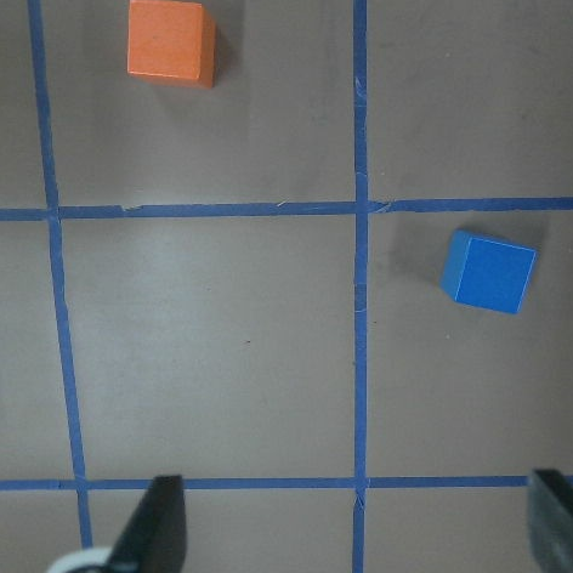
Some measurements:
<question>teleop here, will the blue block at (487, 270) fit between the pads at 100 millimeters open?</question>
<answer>Yes.</answer>
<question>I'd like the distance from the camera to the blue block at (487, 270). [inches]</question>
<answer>15.8</answer>
